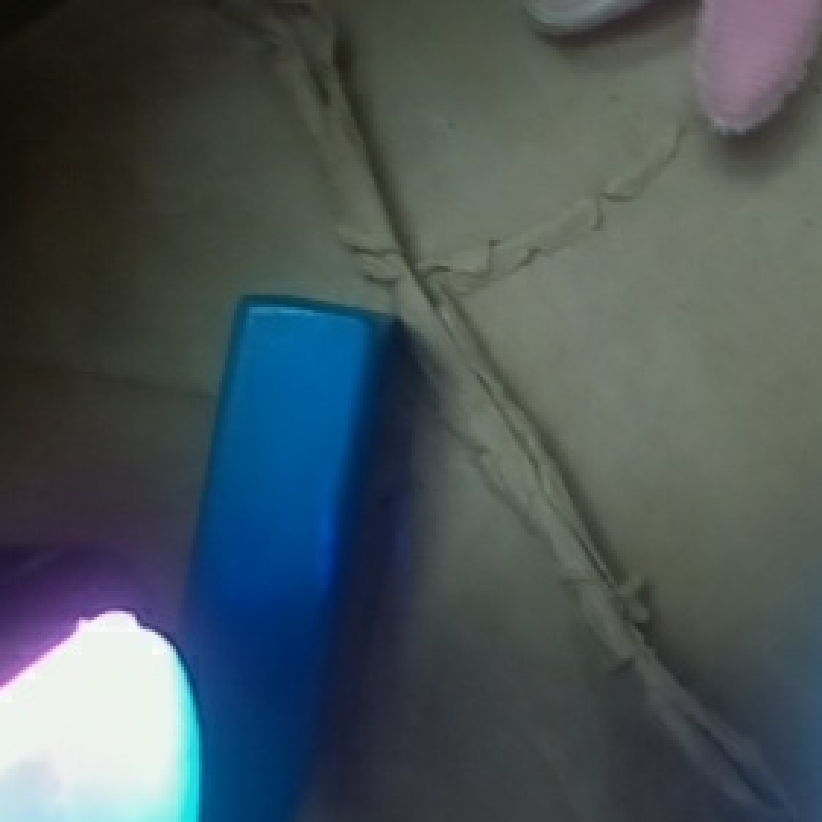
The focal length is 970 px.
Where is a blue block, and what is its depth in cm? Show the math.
Location: (299, 405)
Opposite edges: (192, 574), (342, 601)
Span in the image = √((342 - 192)² + (601 - 574)²) = 152 px
True span ≈ 1.8 cm
Depth = focal length · true span / span in the image = 970 · 1.8 / 152 = 11.5 cm
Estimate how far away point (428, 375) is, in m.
0.14
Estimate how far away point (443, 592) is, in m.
0.14
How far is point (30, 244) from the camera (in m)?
0.14
